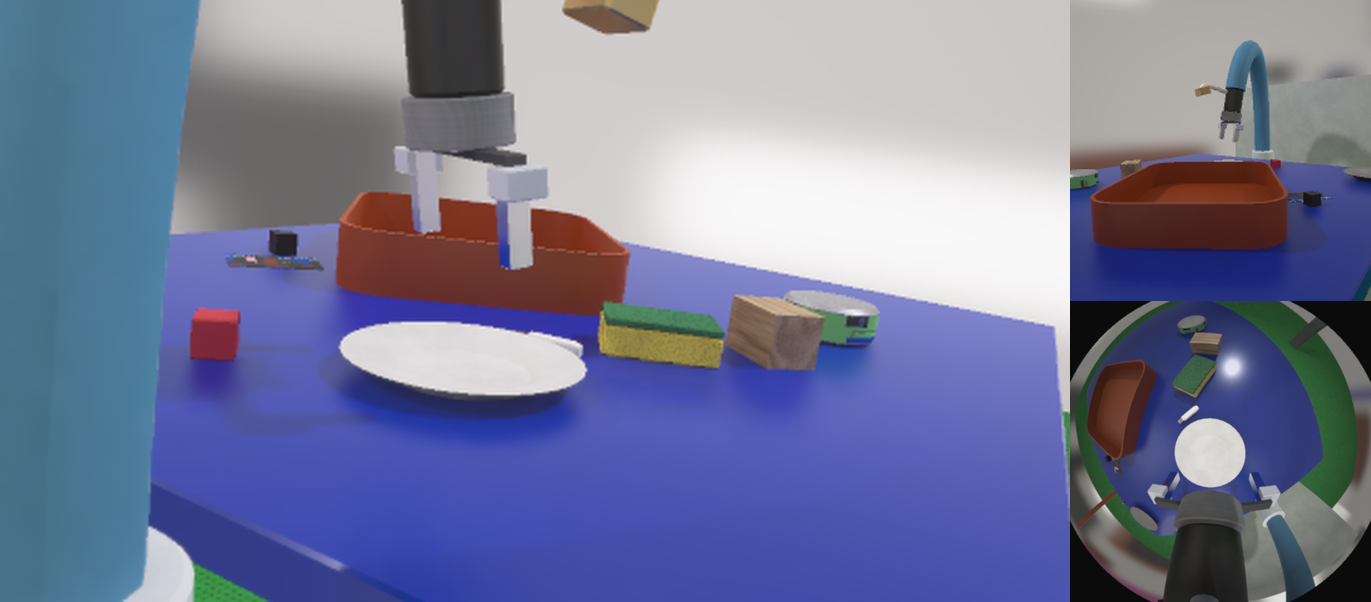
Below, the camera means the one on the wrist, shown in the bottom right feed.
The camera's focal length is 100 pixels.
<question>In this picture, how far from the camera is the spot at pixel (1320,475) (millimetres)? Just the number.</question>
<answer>1360</answer>
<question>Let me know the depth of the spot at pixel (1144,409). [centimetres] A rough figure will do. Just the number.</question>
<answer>20</answer>
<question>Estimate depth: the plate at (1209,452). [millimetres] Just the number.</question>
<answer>226</answer>
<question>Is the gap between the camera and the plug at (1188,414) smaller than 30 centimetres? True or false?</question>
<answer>true</answer>
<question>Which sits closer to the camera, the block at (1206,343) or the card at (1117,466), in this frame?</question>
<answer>block</answer>
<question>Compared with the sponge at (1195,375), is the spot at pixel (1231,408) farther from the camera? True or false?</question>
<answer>true</answer>
